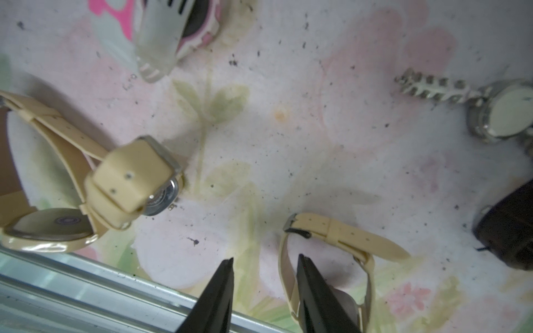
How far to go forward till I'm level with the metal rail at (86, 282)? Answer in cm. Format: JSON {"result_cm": 2.2}
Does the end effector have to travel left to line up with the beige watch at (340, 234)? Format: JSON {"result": false}
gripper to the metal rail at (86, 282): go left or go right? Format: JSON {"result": "left"}
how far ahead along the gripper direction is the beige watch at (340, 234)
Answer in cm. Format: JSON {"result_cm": 0.6}
